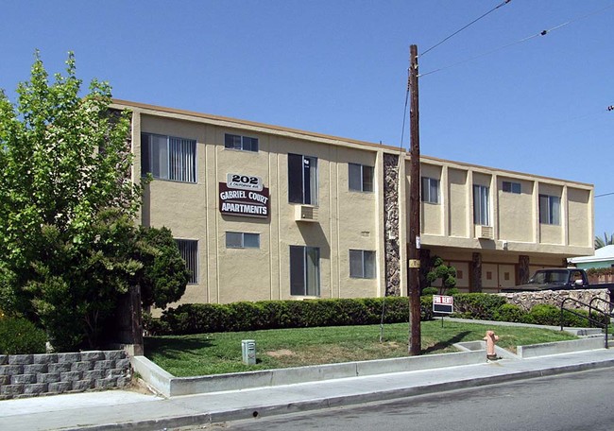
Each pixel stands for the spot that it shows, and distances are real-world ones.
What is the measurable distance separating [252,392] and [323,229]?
41.7 feet

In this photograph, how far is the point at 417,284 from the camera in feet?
60.8

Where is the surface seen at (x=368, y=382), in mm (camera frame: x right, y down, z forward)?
(1276, 3440, 15680)

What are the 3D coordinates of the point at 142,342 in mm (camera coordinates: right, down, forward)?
(-3307, 2549, 15250)

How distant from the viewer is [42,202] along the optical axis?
48.5ft

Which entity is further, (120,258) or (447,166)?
(447,166)

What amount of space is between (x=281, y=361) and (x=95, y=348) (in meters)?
3.86

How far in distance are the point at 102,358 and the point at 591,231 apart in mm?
30060

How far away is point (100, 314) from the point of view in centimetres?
1557

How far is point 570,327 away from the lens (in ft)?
80.3

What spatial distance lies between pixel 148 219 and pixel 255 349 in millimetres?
7283

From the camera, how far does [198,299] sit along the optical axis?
22797 mm

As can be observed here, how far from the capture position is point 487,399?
1378 cm

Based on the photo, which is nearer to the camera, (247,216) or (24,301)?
(24,301)

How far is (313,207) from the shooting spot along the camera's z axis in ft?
85.5

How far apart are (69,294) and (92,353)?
129 centimetres

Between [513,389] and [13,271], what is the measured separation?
1010cm

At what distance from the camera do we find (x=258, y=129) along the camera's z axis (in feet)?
81.4

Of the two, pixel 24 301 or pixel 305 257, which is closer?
pixel 24 301

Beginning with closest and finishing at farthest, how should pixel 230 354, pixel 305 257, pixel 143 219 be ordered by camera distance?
pixel 230 354 < pixel 143 219 < pixel 305 257

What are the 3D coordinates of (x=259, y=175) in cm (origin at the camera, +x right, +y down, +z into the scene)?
(-155, -131, 2477)

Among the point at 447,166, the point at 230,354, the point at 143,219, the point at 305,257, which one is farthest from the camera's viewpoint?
the point at 447,166

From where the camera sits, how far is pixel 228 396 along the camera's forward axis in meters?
13.7
